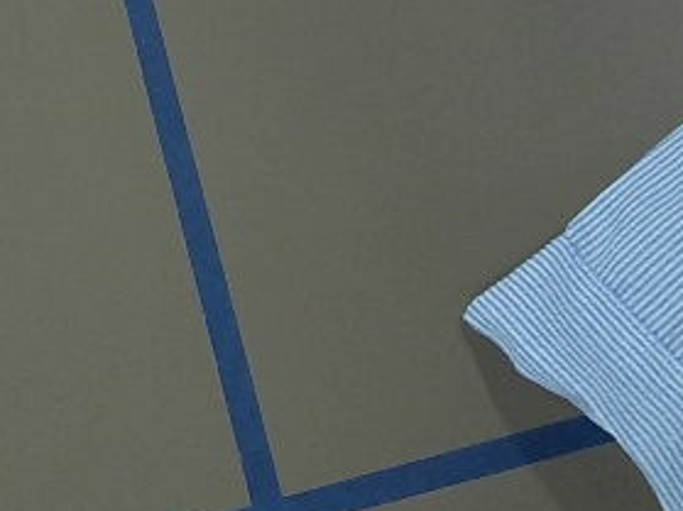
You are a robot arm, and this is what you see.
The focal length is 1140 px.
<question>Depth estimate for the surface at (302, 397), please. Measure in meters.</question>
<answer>0.370 meters from the camera.</answer>
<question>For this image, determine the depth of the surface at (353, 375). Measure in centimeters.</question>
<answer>37.2 centimeters from the camera.</answer>
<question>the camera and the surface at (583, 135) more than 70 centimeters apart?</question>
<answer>no</answer>
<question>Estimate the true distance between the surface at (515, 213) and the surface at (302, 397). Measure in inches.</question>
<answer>My estimate is 3.6 inches.</answer>
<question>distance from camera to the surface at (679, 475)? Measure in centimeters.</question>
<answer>About 35.1 centimeters.</answer>
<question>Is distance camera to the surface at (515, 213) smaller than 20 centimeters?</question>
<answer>no</answer>
